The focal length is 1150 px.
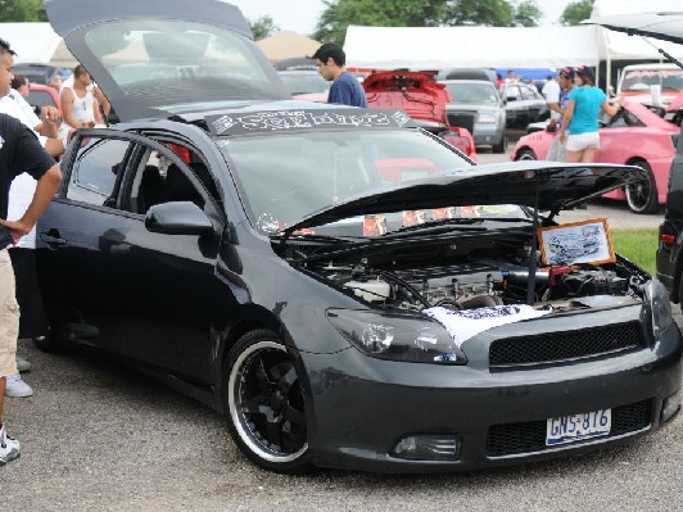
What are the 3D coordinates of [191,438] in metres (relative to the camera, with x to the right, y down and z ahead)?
(-0.72, 0.88, 5.54)

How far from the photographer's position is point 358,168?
19.6 feet

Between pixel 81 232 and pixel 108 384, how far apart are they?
893mm

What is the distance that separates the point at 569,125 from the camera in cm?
1412

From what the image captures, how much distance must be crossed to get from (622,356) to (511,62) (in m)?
30.5

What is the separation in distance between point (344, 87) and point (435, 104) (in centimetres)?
684

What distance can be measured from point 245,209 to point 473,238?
1113 millimetres

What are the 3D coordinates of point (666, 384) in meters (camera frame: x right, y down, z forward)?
(1.43, 0.57, 5.04)

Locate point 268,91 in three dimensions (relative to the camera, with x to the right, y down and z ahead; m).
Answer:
(-0.56, -1.28, 8.91)

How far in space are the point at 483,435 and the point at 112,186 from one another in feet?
9.51

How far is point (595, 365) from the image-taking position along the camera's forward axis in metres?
4.76

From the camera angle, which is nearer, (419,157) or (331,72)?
(419,157)

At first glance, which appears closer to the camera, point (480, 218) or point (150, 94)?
point (480, 218)

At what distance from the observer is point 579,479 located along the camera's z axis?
4.83 meters

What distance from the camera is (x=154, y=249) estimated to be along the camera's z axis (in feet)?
19.1

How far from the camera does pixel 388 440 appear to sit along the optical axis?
4.58 metres

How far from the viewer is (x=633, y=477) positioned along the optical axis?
484cm

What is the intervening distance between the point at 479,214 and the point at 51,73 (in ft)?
102

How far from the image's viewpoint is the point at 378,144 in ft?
20.4

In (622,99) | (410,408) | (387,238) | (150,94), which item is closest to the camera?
(410,408)

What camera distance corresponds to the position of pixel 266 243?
522 centimetres

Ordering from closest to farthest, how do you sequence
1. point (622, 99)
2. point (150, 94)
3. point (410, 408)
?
point (410, 408), point (150, 94), point (622, 99)
